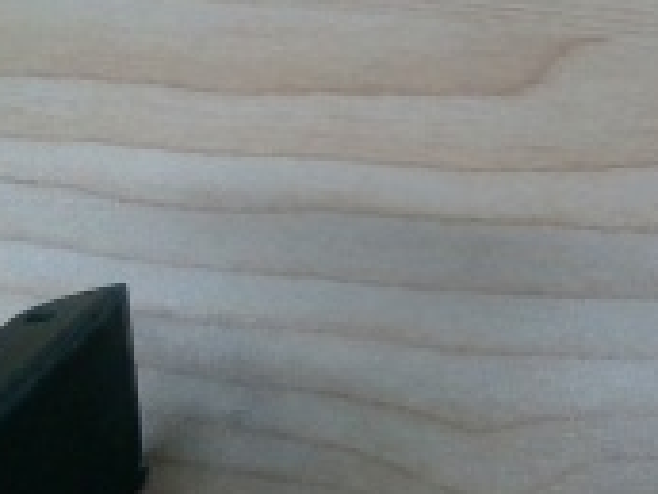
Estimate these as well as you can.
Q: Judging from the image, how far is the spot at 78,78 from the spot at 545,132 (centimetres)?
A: 7.2 centimetres.
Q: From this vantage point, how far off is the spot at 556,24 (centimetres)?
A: 13.4 centimetres.
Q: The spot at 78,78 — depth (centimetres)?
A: 13.4 centimetres.
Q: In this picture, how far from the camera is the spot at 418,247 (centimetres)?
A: 11.4 centimetres.
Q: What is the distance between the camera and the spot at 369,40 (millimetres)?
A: 134 millimetres.
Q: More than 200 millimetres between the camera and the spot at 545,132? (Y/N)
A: N.
